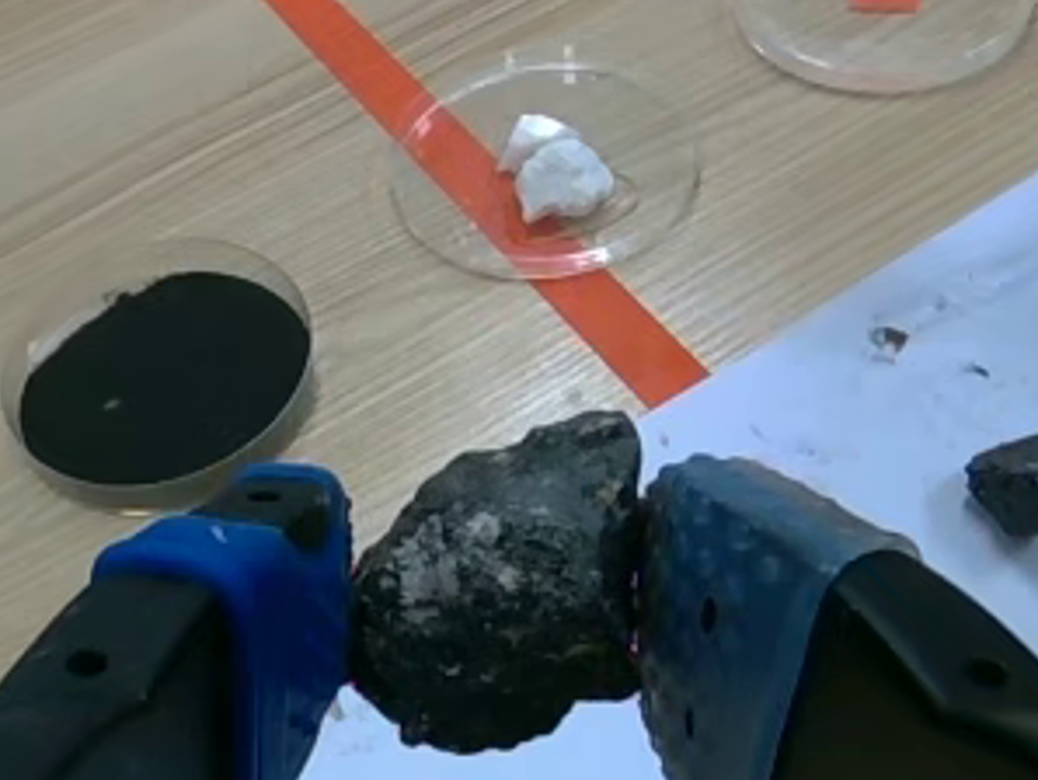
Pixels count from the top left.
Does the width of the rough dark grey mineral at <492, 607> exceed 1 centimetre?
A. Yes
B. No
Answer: A
